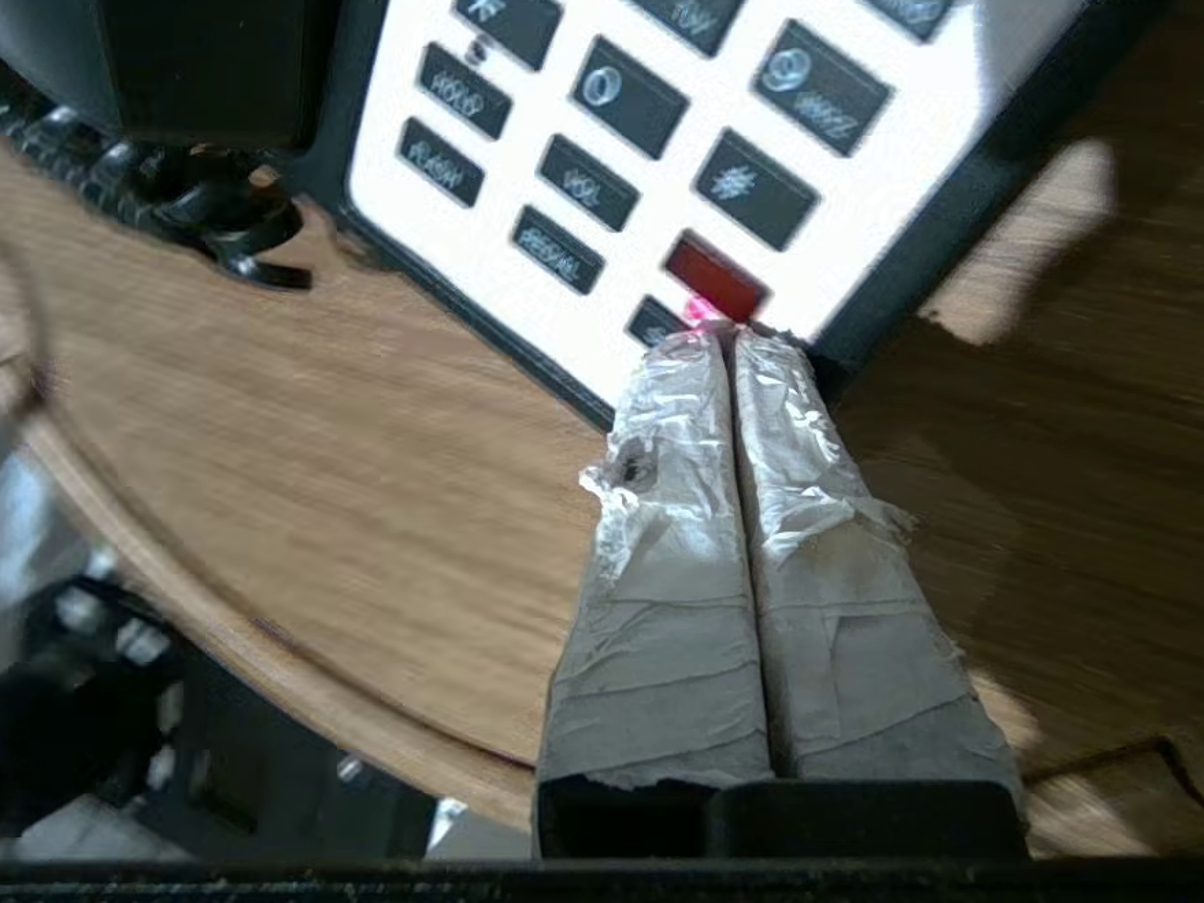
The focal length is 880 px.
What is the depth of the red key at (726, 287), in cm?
12.2
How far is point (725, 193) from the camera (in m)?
0.113
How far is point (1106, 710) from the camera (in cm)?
15.9
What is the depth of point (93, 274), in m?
0.232
